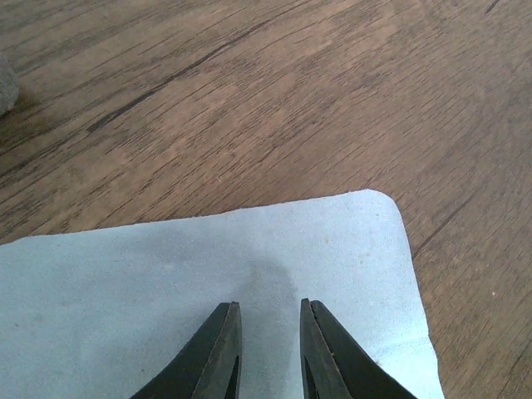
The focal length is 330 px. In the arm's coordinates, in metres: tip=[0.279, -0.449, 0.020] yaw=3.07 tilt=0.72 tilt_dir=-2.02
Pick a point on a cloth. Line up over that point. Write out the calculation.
Cloth: pixel (209, 275)
Spot straight below the gripper: (263, 318)
Error right in the image: about -0.017 m
Error up in the image: about 0.014 m
Image right, in the arm's axes = (cos(yaw), sin(yaw)) = (cos(3.07), sin(3.07)) = (-0.997, 0.072)
Image up, in the arm's axes = (-sin(yaw), cos(yaw)) = (-0.072, -0.997)
Move = error right * image right + error up * image up = -0.017 * (-0.997, 0.072) + 0.014 * (-0.072, -0.997) = (0.016, -0.015) m
Goal = tip + move = (0.279, -0.449) + (0.016, -0.015) = (0.295, -0.464) m
Distance to move = sqrt(0.016^2 + (-0.015)^2) = 0.022 m
Lined up before moving (within 0.02 m)? 0.022 >= 0.02, so no
